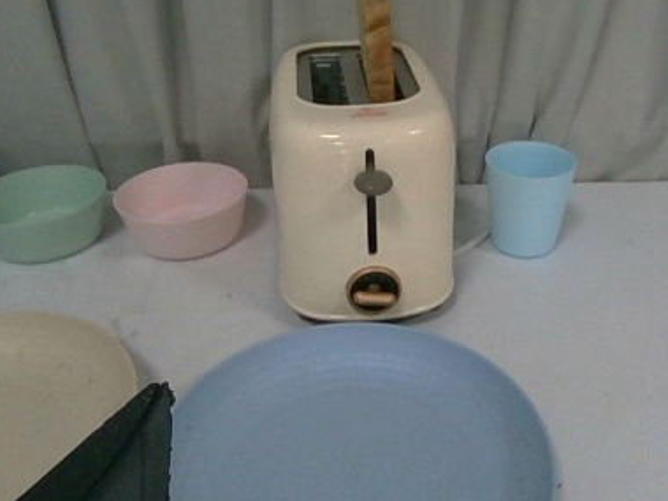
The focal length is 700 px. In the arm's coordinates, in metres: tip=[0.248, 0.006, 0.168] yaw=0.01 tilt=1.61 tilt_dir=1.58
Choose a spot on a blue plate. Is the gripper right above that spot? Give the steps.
Blue plate: at (363, 471)
Where the gripper would land: below the picture
Error right in the picture: about -0.019 m
Error up in the picture: about 0.216 m
Picture right, in the arm's axes = (cos(yaw), sin(yaw)) = (cos(0.01), sin(0.01)) = (1.000, 0.010)
Picture up, in the arm's axes = (-sin(yaw), cos(yaw)) = (-0.010, 1.000)
Move = error right * picture right + error up * picture up = -0.019 * (1.000, 0.010) + 0.216 * (-0.010, 1.000) = (-0.021, 0.216) m
New position = tip + move = (0.248, 0.006) + (-0.021, 0.216) = (0.227, 0.222) m
Distance to move = sqrt((-0.021)^2 + 0.216^2) = 0.217 m
Lined up (within 0.02 m)? 0.217 >= 0.02, so no
